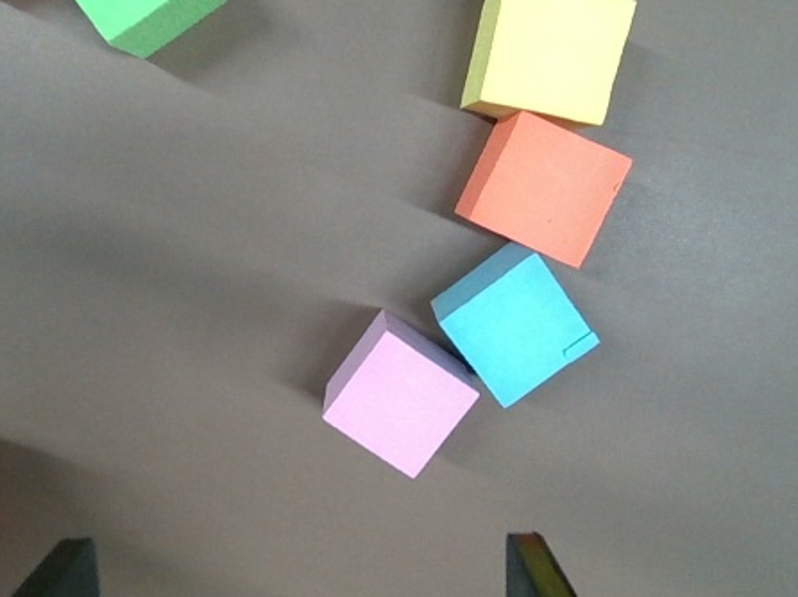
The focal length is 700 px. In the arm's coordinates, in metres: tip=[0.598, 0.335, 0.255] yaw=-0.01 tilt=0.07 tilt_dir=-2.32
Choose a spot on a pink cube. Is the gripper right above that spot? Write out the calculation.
Pink cube: at (399, 394)
Going straight down, the gripper lands at: (346, 322)
Gap right in the picture: about 0.029 m
Gap up in the picture: about -0.026 m
Picture right, in the arm's axes = (cos(yaw), sin(yaw)) = (cos(-0.01), sin(-0.01)) = (1.000, -0.010)
Picture up, in the arm's axes = (-sin(yaw), cos(yaw)) = (0.010, 1.000)
Move = gap right * picture right + gap up * picture up = 0.029 * (1.000, -0.010) + (-0.026) * (0.010, 1.000) = (0.029, -0.026) m
New position = tip + move = (0.598, 0.335) + (0.029, -0.026) = (0.627, 0.309) m
Distance to move = sqrt(0.029^2 + (-0.026)^2) = 0.039 m
Lined up (within 0.02 m)? 0.039 >= 0.02, so no
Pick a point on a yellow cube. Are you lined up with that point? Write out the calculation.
Yellow cube: at (550, 49)
Going straight down, the gripper lands at: (346, 322)
Gap right in the picture: about 0.103 m
Gap up in the picture: about 0.145 m
Picture right, in the arm's axes = (cos(yaw), sin(yaw)) = (cos(-0.01), sin(-0.01)) = (1.000, -0.010)
Picture up, in the arm's axes = (-sin(yaw), cos(yaw)) = (0.010, 1.000)
Move = gap right * picture right + gap up * picture up = 0.103 * (1.000, -0.010) + 0.145 * (0.010, 1.000) = (0.104, 0.144) m
New position = tip + move = (0.598, 0.335) + (0.104, 0.144) = (0.702, 0.479) m
Distance to move = sqrt(0.104^2 + 0.144^2) = 0.178 m
Lined up (within 0.02 m)? 0.178 >= 0.02, so no
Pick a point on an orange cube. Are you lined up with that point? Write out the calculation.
Orange cube: at (546, 190)
Going straight down, the gripper lands at: (346, 322)
Gap right in the picture: about 0.103 m
Gap up in the picture: about 0.078 m
Picture right, in the arm's axes = (cos(yaw), sin(yaw)) = (cos(-0.01), sin(-0.01)) = (1.000, -0.010)
Picture up, in the arm's axes = (-sin(yaw), cos(yaw)) = (0.010, 1.000)
Move = gap right * picture right + gap up * picture up = 0.103 * (1.000, -0.010) + 0.078 * (0.010, 1.000) = (0.104, 0.077) m
New position = tip + move = (0.598, 0.335) + (0.104, 0.077) = (0.702, 0.412) m
Distance to move = sqrt(0.104^2 + 0.077^2) = 0.129 m
Lined up (within 0.02 m)? 0.129 >= 0.02, so no
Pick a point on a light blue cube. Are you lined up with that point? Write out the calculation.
Light blue cube: at (514, 324)
Going straight down, the gripper lands at: (346, 322)
Gap right in the picture: about 0.089 m
Gap up in the picture: about 0.010 m
Picture right, in the arm's axes = (cos(yaw), sin(yaw)) = (cos(-0.01), sin(-0.01)) = (1.000, -0.010)
Picture up, in the arm's axes = (-sin(yaw), cos(yaw)) = (0.010, 1.000)
Move = gap right * picture right + gap up * picture up = 0.089 * (1.000, -0.010) + 0.010 * (0.010, 1.000) = (0.089, 0.009) m
New position = tip + move = (0.598, 0.335) + (0.089, 0.009) = (0.687, 0.344) m
Distance to move = sqrt(0.089^2 + 0.009^2) = 0.089 m
Lined up (within 0.02 m)? 0.089 >= 0.02, so no
